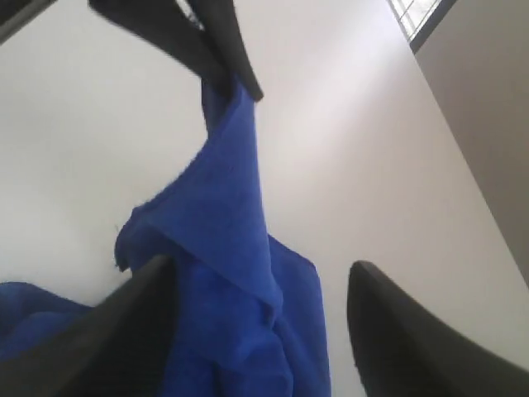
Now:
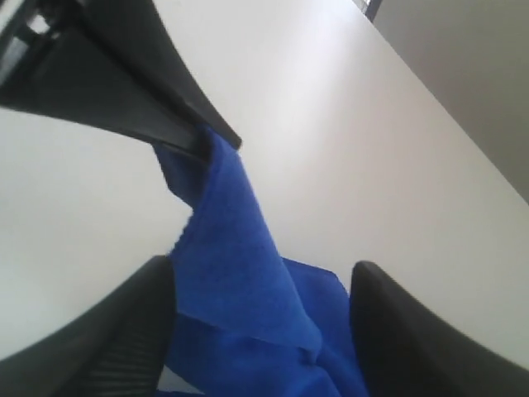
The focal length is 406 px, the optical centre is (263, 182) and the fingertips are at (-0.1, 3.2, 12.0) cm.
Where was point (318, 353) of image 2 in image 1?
[276, 317]
